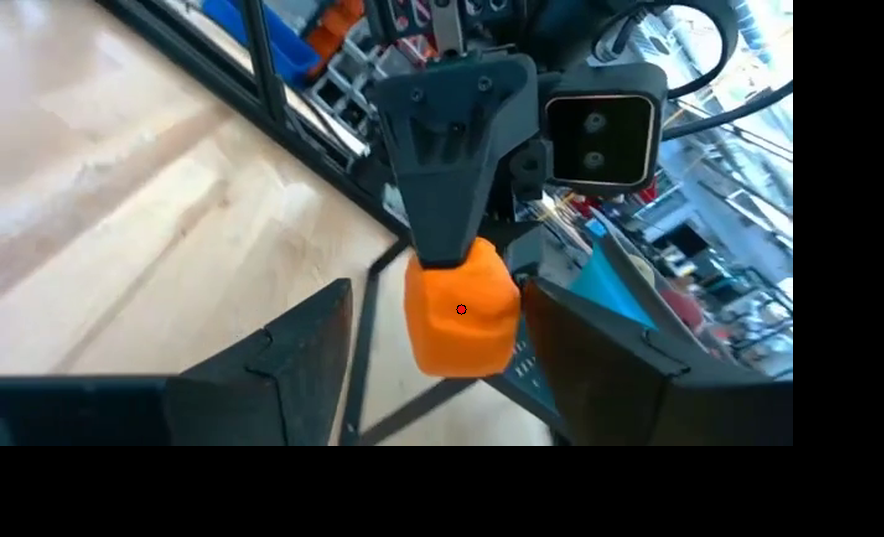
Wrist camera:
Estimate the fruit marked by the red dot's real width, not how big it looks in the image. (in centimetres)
About 3.2 cm, judging by the image.
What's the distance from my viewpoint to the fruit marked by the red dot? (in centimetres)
10.7 cm, roughly.
